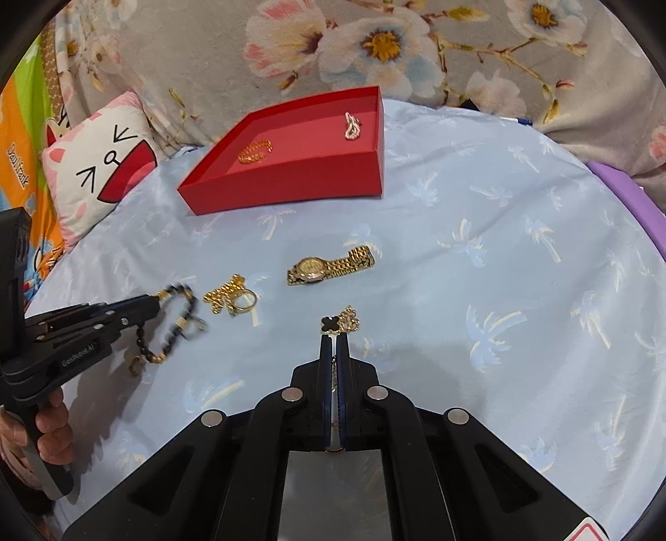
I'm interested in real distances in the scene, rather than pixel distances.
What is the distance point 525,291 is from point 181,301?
276 mm

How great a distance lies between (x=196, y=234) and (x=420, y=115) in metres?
0.371

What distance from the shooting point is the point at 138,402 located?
0.445 ft

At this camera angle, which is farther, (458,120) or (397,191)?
(458,120)

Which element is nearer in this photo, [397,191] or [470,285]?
[470,285]

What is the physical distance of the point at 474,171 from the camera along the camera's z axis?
249 millimetres

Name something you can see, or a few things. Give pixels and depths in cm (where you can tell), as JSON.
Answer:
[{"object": "gold link chain", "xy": [221, 296]}, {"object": "gold ring", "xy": [246, 302]}, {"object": "gold watch", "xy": [329, 266], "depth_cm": 18.9}, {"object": "thin gold chain", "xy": [334, 375]}]

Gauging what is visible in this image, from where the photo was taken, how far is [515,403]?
0.338 feet

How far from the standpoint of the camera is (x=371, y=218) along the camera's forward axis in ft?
0.743

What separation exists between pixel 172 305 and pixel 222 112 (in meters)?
0.507

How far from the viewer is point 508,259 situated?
6.62 inches

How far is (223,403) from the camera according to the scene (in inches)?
5.27

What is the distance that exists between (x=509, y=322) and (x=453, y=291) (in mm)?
45

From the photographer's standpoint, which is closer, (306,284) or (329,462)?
(329,462)

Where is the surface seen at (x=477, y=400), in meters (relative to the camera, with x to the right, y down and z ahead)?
(0.076, 0.065, 0.112)

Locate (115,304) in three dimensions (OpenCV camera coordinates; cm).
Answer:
(-16.8, 1.9, 14.3)

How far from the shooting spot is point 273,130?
0.412 meters

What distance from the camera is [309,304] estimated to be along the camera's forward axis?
175 millimetres
